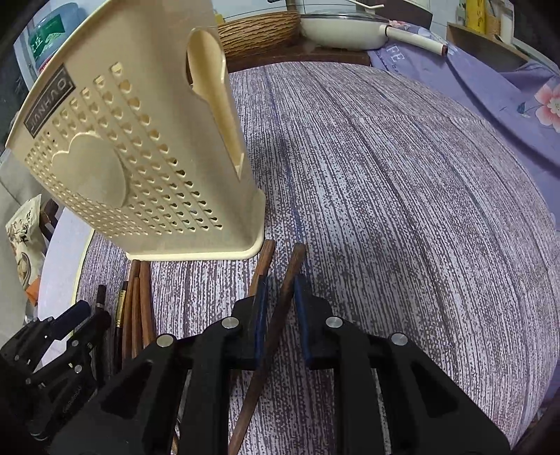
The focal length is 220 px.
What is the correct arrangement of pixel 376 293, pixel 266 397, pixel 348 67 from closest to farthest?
pixel 266 397 < pixel 376 293 < pixel 348 67

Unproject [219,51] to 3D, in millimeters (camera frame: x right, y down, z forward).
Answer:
(-29, -84, 75)

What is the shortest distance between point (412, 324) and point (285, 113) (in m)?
0.257

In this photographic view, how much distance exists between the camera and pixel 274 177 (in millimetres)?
182

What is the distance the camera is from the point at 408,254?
0.407 feet

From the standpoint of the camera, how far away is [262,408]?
0.089m

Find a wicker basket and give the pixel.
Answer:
(259, 31)

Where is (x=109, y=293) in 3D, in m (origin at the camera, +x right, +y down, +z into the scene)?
(-0.155, 0.062, 0.144)

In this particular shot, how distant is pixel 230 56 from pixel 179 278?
0.699 metres

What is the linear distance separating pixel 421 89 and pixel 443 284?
0.346m

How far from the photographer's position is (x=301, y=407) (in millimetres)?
86

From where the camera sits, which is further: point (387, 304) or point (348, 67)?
point (348, 67)

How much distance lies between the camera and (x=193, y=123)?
0.065 m

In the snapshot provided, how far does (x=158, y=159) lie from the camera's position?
7.1 cm

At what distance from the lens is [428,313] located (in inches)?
3.95

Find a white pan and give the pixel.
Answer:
[349, 29]

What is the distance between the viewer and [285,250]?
142 millimetres

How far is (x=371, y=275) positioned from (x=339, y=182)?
8.0cm

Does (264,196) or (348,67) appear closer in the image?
(264,196)
